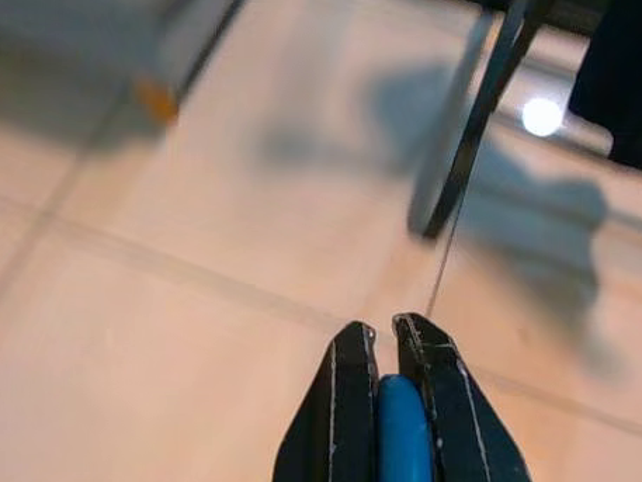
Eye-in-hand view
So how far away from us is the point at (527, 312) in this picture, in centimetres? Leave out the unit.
80.5

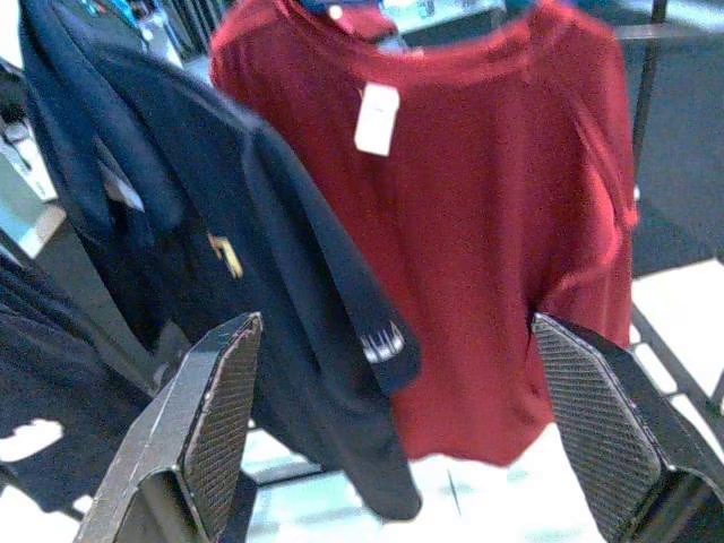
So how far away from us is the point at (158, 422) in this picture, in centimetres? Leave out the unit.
7.5

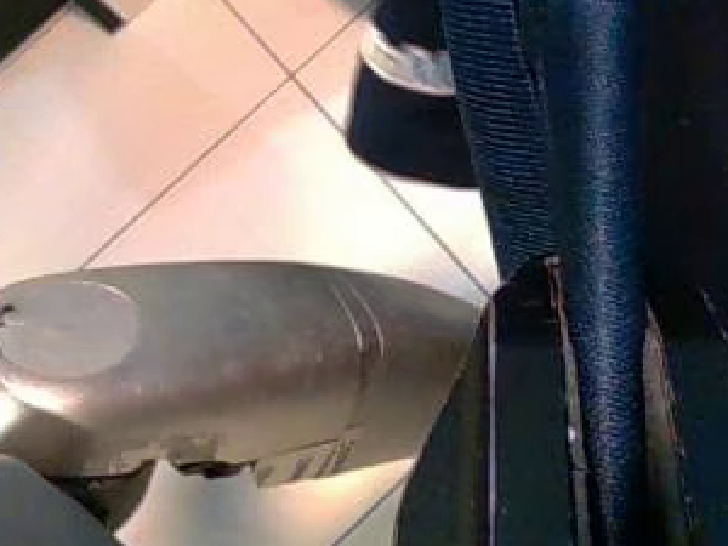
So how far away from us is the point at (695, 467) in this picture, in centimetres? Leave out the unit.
7.1

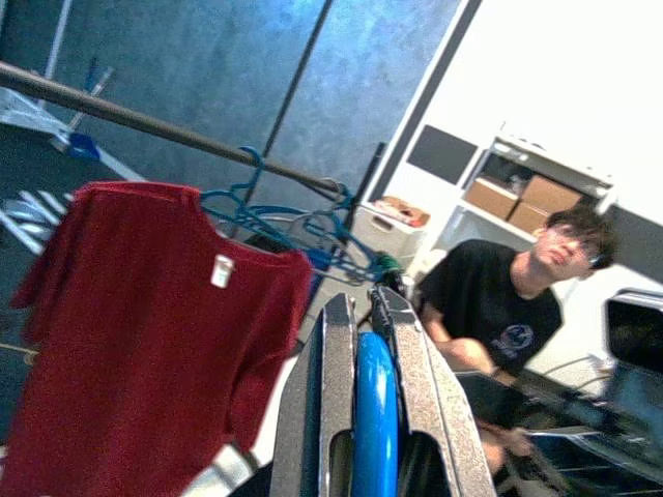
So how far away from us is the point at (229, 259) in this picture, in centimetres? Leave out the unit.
59.4

